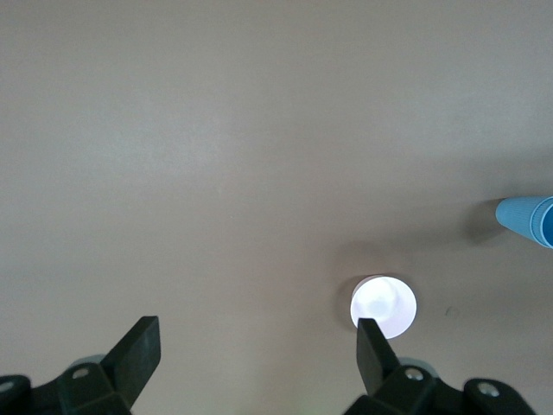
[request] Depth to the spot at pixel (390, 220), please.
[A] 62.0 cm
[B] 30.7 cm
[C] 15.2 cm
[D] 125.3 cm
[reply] [A] 62.0 cm
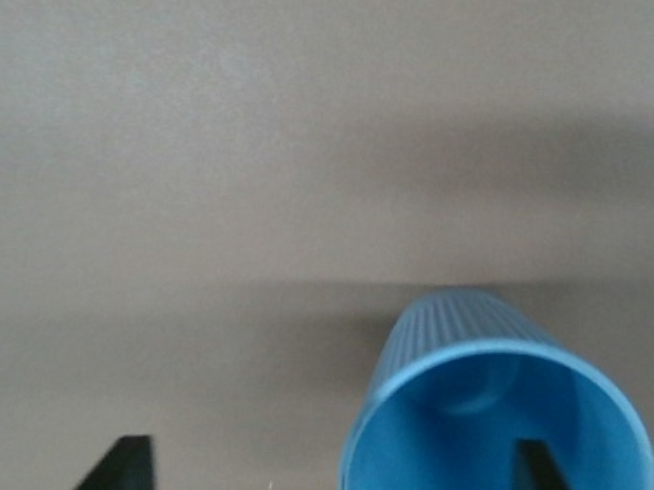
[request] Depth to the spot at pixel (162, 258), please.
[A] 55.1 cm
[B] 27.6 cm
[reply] [B] 27.6 cm
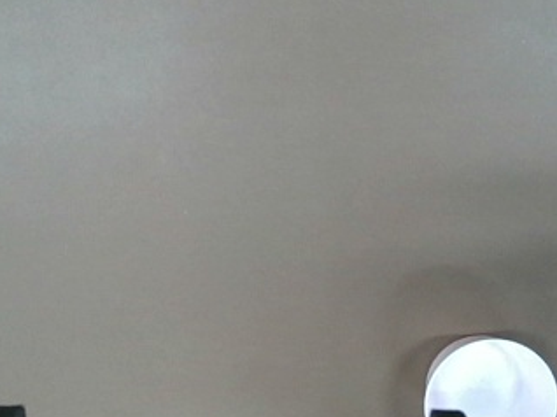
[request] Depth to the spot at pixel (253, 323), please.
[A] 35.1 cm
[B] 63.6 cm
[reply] [B] 63.6 cm
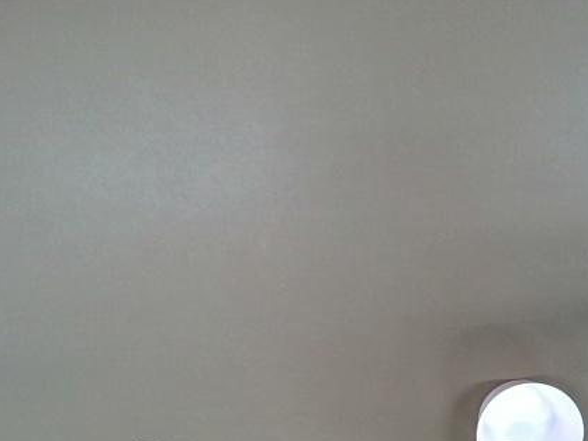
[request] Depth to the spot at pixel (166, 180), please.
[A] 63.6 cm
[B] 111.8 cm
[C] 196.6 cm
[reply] [A] 63.6 cm
